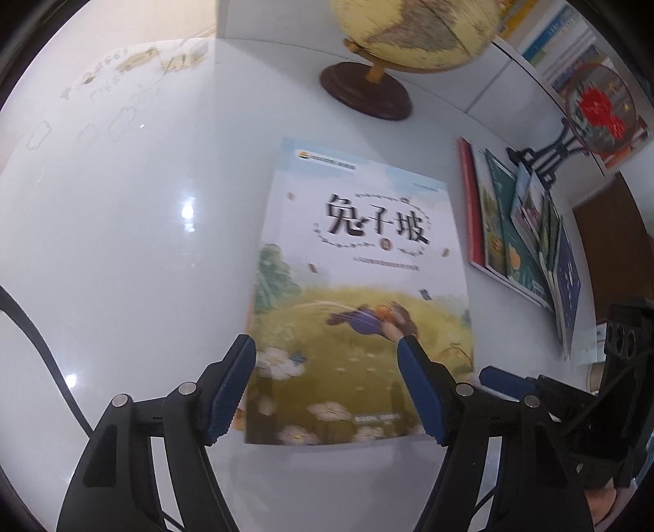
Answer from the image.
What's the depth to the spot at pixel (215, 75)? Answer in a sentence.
The camera is separated from the spot at pixel (215, 75) by 219 mm.
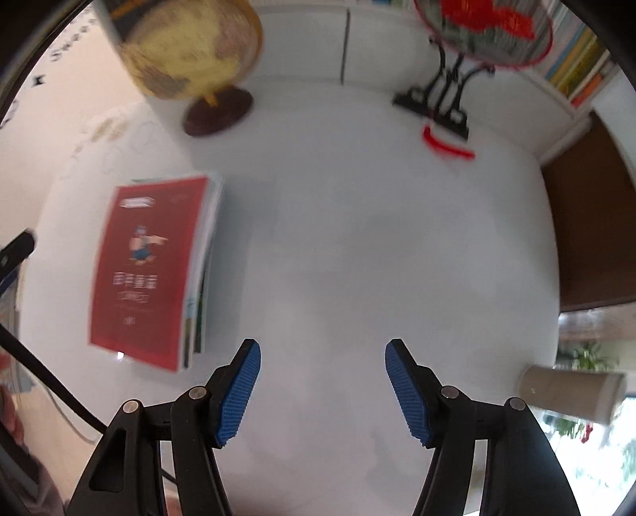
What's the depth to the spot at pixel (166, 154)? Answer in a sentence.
The camera is separated from the spot at pixel (166, 154) by 334 mm.
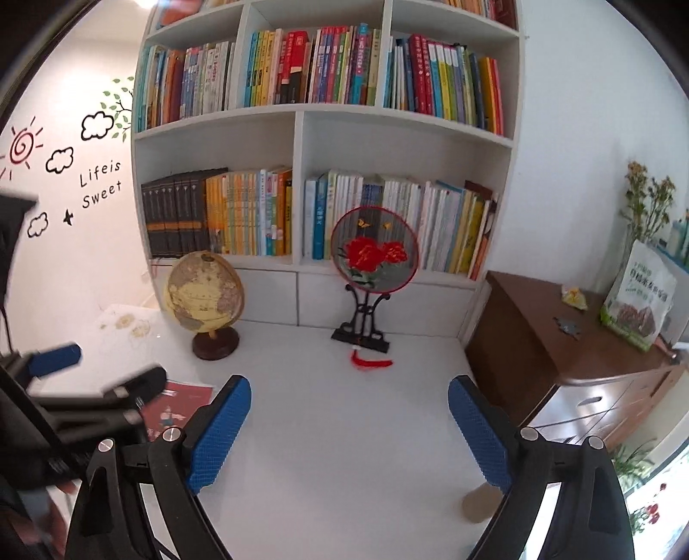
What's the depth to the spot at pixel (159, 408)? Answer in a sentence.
The camera is separated from the spot at pixel (159, 408) by 393 mm.
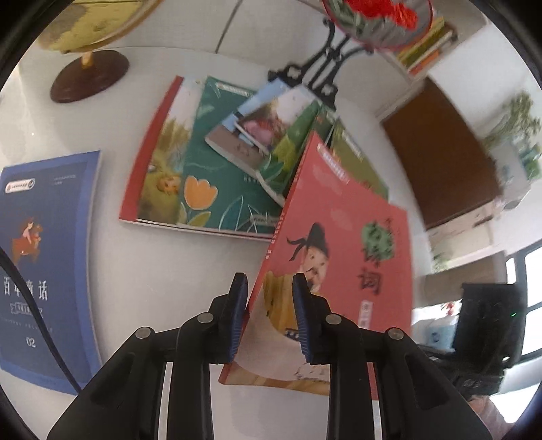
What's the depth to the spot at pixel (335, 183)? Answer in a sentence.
The camera is separated from the spot at pixel (335, 183) by 178 mm.
